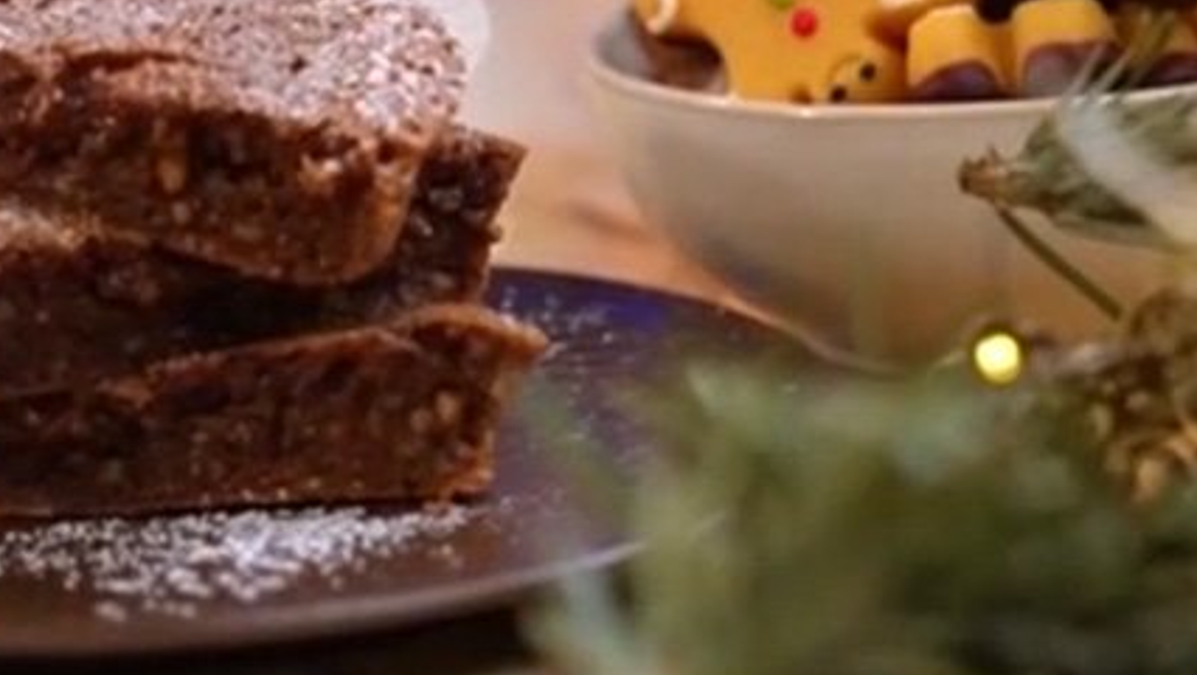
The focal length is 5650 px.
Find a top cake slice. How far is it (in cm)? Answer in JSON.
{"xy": [108, 94], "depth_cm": 89.1}
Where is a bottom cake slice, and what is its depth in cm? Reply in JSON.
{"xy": [164, 428], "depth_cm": 89.4}
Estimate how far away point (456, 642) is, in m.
0.863
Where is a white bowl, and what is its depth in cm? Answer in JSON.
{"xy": [847, 209], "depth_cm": 95.7}
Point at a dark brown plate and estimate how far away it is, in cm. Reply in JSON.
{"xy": [40, 583], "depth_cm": 85.7}
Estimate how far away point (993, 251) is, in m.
0.944
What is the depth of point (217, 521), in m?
0.886
